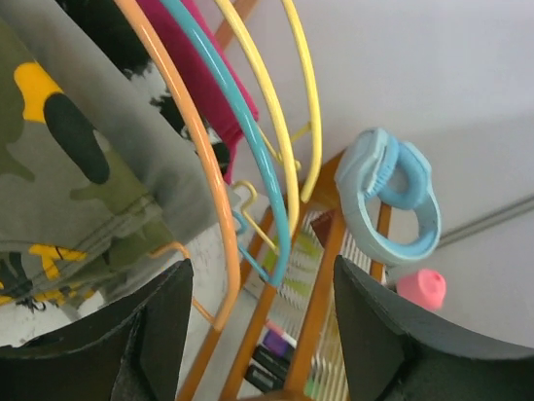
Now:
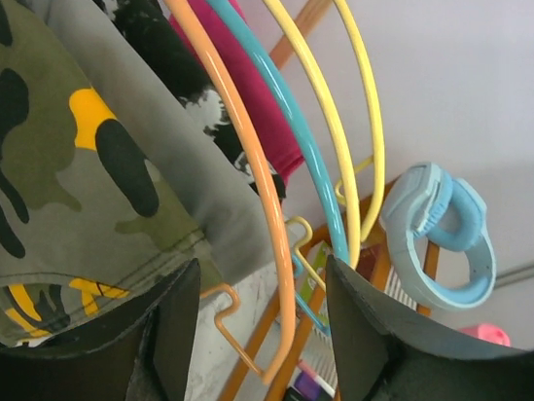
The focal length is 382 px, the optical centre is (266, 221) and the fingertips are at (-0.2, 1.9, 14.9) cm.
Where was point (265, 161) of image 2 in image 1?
[203, 129]
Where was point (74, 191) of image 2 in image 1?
[26, 162]
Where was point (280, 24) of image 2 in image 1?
[217, 3]
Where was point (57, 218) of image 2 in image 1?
[12, 188]
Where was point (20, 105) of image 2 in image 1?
out of view
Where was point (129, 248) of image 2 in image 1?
[84, 214]
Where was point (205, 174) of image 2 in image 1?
[153, 143]
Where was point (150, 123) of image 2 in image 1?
[95, 94]
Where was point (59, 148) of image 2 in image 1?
[8, 121]
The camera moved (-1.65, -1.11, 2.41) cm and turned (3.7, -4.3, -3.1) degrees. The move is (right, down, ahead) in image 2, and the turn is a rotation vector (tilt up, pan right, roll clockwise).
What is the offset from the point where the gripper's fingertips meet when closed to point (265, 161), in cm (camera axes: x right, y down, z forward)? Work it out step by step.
Same point in image 1: (203, 129)
Lens distortion: small
Corrected for the turn = (203, 129) rotated by (-3.7, 4.3, 3.1) degrees = (237, 153)
Parallax in x = 237 - 265 = -28 px
Pixels from centre = 237 - 266 = -29 px
Depth = (focal length * move right - pixels from centre * move ahead) / parallax = (382 * (-1.65) - (-29) * 2.41) / (-28) = (-630.3 - (-69.89)) / (-28) = -560.41 / (-28) = 20.0 cm
Right of the camera = (x - centre x) * depth / focal length = (265 - 266) * 20.0 / 382 = -0.1 cm
Down from the camera = (y - centre y) * depth / focal length = (161 - 221) * 20.0 / 382 = -3.1 cm
From the fingertips = (right, down, depth) - fingertips = (-0.1, -3.1, 20.0) - (-0.2, 1.9, 14.9) = (0.1, -5.0, 5.1) cm
Would the fingertips close on that exact spot? no
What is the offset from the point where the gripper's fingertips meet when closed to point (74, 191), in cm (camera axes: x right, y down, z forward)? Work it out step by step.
Same point in image 1: (26, 162)
Lens distortion: small, but the parallax is too slight for a reliable depth
Estimated depth ≈ 22.5 cm
Right of the camera = (x - centre x) * depth / focal length = (74 - 266) * 22.5 / 382 = -11.3 cm
Down from the camera = (y - centre y) * depth / focal length = (191 - 221) * 22.5 / 382 = -1.8 cm
From the fingertips = (right, down, depth) - fingertips = (-11.3, -1.8, 22.5) - (-0.2, 1.9, 14.9) = (-11.1, -3.7, 7.6) cm
Would the fingertips close on that exact spot? no
